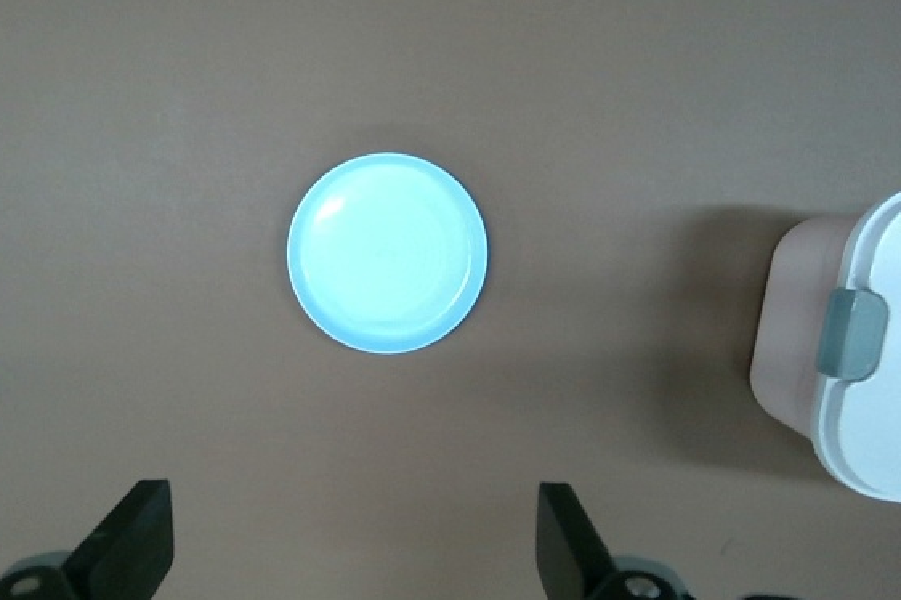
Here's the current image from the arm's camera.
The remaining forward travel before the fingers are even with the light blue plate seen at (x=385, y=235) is 43.3 centimeters.
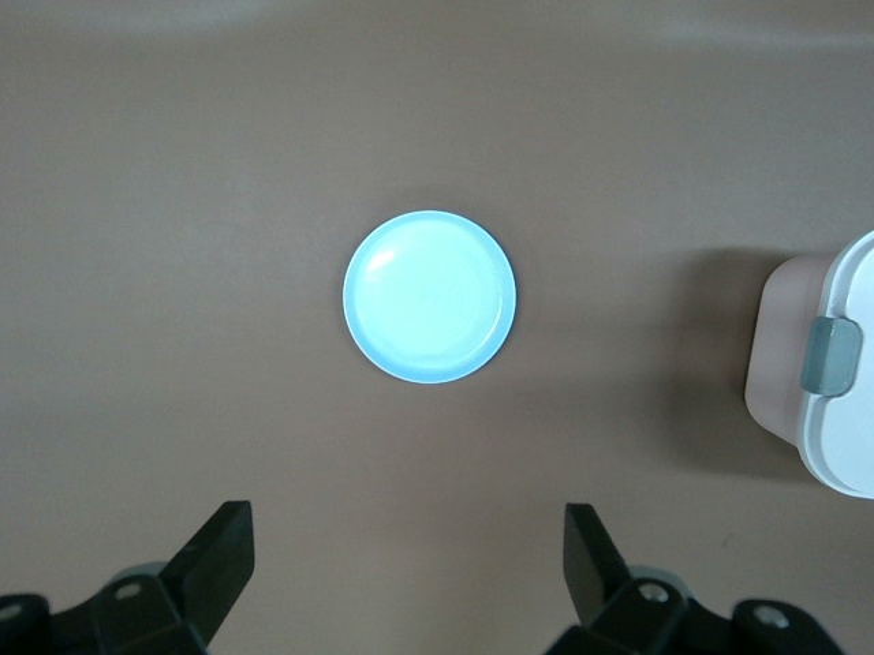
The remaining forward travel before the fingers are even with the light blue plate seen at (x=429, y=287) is 42.6 centimeters.
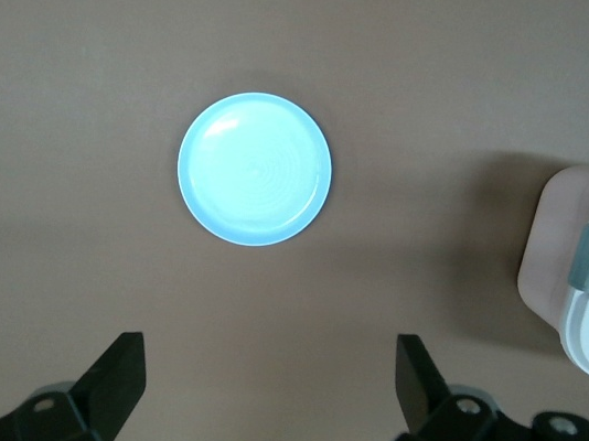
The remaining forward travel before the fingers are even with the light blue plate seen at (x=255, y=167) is 37.5 centimeters.
